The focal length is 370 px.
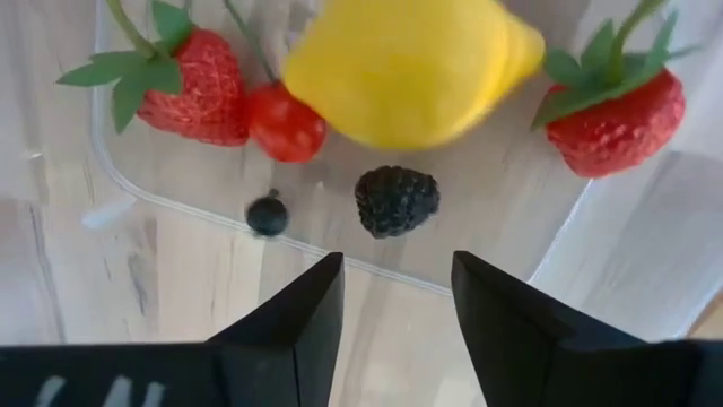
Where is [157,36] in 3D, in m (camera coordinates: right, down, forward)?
(-0.072, -0.057, 0.124)

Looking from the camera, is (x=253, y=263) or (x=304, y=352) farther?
(x=253, y=263)

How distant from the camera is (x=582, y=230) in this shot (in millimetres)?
142

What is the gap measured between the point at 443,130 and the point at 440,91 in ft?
0.03

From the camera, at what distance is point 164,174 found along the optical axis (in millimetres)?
143

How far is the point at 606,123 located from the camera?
0.10m

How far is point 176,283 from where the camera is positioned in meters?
0.16

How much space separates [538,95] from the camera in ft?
0.41

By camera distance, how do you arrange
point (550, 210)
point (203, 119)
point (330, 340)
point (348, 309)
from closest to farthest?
1. point (330, 340)
2. point (203, 119)
3. point (550, 210)
4. point (348, 309)

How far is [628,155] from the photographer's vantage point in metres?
0.10

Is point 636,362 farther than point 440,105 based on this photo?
No

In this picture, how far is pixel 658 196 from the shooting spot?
13.5 cm

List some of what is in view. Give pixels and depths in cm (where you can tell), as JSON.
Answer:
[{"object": "blackberry", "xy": [395, 200], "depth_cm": 12.2}, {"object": "small red fruit", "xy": [288, 122], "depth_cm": 11.4}, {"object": "yellow lemon", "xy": [407, 68]}, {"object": "blueberry", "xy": [268, 215], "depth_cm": 14.0}]

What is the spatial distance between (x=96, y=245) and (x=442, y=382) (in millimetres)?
168

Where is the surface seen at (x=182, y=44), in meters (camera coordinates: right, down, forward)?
(-0.056, -0.049, 0.110)

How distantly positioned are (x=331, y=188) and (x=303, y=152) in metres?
0.03

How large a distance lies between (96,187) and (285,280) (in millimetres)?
84

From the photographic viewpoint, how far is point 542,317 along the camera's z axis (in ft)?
0.22
